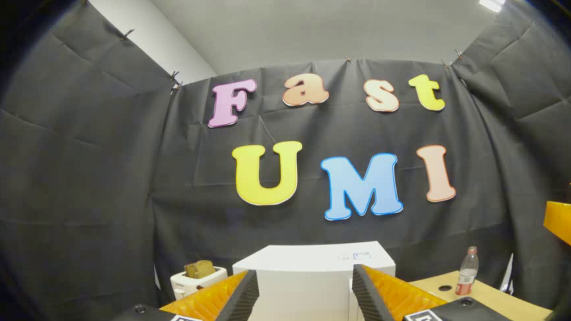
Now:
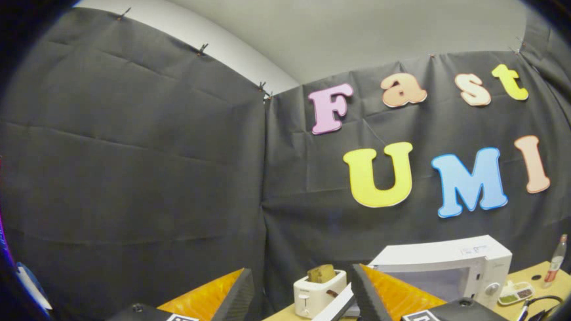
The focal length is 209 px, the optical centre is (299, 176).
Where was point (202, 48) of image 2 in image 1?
[127, 33]
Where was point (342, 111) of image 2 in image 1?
[241, 106]
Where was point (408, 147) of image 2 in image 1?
[297, 146]
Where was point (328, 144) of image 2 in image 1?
[221, 138]
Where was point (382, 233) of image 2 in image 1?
[266, 232]
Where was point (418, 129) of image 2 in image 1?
[313, 129]
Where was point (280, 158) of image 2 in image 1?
[172, 149]
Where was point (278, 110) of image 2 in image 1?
[181, 100]
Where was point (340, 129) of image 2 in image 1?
[235, 124]
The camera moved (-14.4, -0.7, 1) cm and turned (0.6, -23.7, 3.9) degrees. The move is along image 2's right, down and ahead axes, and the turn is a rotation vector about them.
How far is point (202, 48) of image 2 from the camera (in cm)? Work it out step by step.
In image 1: (127, 33)
Lens distortion: too large to triangulate
Depth by eye ≈ 102.5 cm
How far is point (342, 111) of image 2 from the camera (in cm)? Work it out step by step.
In image 1: (241, 106)
Lens distortion: too large to triangulate
Depth by eye ≈ 119.5 cm
